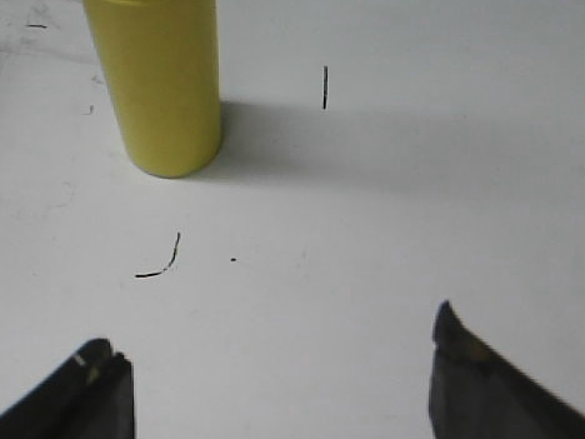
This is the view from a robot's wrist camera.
What is the distance between the camera and point (11, 318)?
A. 0.331m
B. 0.560m
A
What is the distance between the camera and point (365, 342)?
A. 0.230m
B. 0.104m
C. 0.155m
D. 0.341m
D
What is the distance between the camera and point (275, 105)?
A. 0.660m
B. 1.051m
C. 0.260m
D. 0.414m
D
What is the distance between the camera and point (424, 329)?
A. 0.347m
B. 0.733m
C. 3.269m
D. 1.548m
A
What is the distance between the camera and point (476, 304)?
A. 1.246m
B. 0.666m
C. 0.356m
C
